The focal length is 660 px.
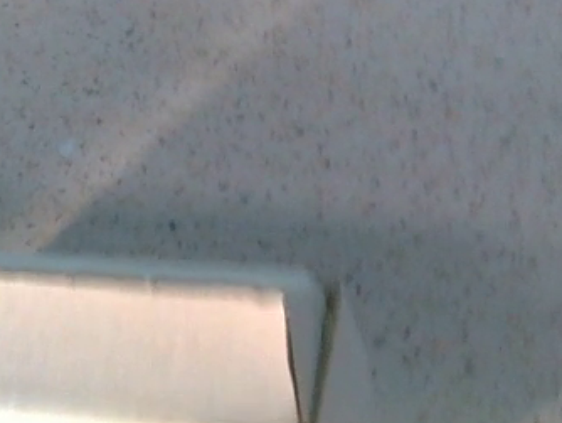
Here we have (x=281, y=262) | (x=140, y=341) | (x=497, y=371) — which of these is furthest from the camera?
(x=281, y=262)

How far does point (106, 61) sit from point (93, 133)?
4.4cm

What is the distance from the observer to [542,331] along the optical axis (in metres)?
0.223

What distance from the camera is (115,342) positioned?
94 millimetres

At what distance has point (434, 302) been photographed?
235mm

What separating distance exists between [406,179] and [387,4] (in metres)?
0.094

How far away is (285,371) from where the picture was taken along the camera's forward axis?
88 mm

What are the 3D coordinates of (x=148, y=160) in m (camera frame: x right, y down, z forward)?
(-0.059, -0.022, 0.292)

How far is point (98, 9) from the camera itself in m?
0.346

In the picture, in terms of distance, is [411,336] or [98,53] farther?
[98,53]

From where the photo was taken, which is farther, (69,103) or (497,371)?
(69,103)

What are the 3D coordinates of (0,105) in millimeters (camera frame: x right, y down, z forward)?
(-140, -53, 327)

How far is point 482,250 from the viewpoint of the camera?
0.242m

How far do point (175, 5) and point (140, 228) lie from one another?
12.6 centimetres

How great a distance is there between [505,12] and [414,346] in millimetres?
156

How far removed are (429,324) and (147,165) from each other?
13.9 cm

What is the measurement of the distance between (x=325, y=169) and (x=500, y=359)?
3.96 inches

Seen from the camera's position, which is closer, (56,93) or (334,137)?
(334,137)

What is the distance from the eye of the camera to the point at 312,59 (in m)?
0.301

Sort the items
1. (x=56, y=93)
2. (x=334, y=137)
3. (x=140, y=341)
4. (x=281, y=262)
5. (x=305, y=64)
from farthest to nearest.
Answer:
(x=56, y=93) → (x=305, y=64) → (x=334, y=137) → (x=281, y=262) → (x=140, y=341)

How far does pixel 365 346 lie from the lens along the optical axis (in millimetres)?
233

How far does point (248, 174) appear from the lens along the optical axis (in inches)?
10.94

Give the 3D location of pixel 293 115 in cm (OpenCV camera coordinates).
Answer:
(0.5, -4.1, 28.8)
